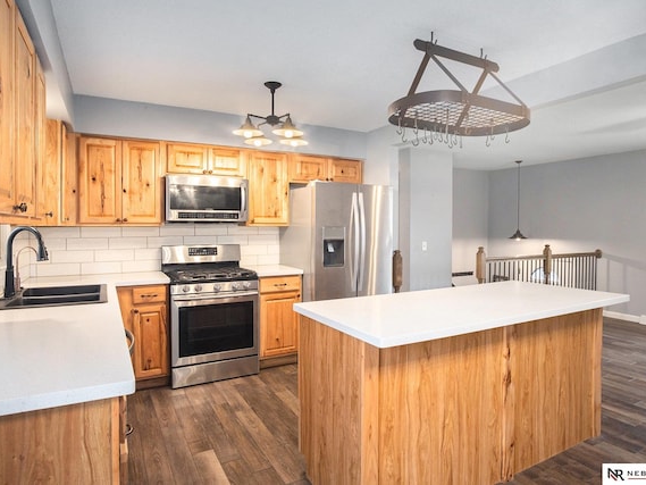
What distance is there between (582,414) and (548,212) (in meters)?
5.11

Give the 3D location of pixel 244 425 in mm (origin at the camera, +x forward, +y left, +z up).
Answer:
(2798, 529, -1233)

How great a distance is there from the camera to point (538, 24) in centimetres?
224

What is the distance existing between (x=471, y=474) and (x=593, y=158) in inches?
232

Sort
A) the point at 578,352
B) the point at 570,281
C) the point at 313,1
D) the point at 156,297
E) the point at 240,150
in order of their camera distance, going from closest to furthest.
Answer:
the point at 313,1 < the point at 578,352 < the point at 156,297 < the point at 240,150 < the point at 570,281

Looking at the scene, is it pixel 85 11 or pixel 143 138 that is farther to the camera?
pixel 143 138

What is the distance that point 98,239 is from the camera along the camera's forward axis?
3751mm

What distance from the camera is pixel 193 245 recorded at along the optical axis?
4.07 metres

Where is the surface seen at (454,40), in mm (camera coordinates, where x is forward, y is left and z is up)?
(2420, -765, 1175)

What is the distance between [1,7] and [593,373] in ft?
11.0

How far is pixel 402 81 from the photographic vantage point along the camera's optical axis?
10.1 feet

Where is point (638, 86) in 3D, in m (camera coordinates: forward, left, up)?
(3.20, -2.42, 1.19)

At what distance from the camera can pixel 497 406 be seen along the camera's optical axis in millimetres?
2104

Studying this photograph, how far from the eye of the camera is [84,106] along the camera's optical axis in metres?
3.41

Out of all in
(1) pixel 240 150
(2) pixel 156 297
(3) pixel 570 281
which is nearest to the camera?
(2) pixel 156 297

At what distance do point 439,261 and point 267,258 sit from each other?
218 cm

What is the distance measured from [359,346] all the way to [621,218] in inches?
233

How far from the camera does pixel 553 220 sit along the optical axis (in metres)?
6.85

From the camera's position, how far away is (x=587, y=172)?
20.7ft

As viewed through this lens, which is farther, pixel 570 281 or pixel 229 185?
pixel 570 281

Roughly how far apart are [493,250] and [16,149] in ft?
25.3

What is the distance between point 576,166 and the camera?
254 inches

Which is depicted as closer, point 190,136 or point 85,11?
point 85,11
